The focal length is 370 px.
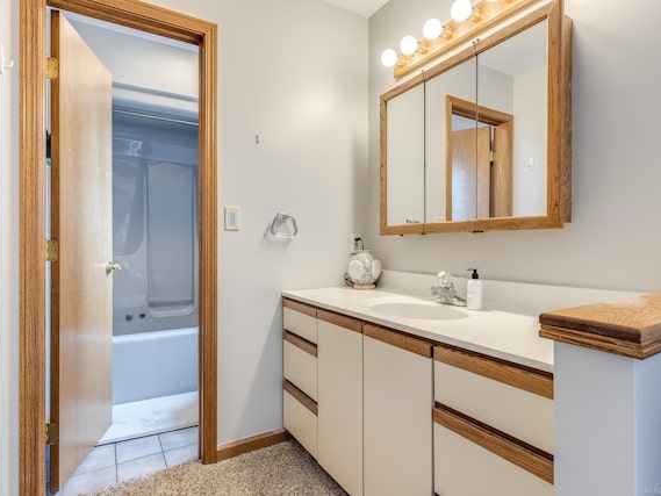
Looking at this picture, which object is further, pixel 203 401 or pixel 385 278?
pixel 385 278

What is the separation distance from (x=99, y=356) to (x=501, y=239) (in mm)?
2070

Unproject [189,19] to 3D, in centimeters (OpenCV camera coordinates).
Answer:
(-65, -105, 171)

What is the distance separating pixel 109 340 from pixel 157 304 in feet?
4.75

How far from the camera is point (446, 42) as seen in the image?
1.66 metres

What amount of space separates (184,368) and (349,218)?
1.71m

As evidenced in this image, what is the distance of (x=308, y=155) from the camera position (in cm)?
204

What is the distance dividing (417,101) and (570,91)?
0.76 metres

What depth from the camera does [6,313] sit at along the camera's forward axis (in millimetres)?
1311

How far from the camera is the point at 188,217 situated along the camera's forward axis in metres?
3.67

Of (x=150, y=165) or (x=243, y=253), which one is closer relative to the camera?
(x=243, y=253)

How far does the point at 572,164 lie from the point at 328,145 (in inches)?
49.0

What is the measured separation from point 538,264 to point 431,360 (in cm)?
62

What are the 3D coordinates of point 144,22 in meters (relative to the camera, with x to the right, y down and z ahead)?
(-0.83, -1.00, 1.66)

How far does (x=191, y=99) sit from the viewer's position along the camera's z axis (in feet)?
9.02

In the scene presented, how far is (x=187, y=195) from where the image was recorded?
3.67m

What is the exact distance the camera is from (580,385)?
1.86 ft

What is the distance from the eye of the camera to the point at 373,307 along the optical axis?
5.07 ft

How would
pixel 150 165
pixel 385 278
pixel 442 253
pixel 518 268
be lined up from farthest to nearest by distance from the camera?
pixel 150 165, pixel 385 278, pixel 442 253, pixel 518 268

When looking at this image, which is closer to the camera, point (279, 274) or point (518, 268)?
point (518, 268)

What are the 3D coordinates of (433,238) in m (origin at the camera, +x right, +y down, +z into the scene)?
(0.51, -0.05, 1.80)

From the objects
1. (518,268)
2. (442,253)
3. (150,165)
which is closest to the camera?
(518,268)

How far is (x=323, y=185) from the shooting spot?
6.87ft
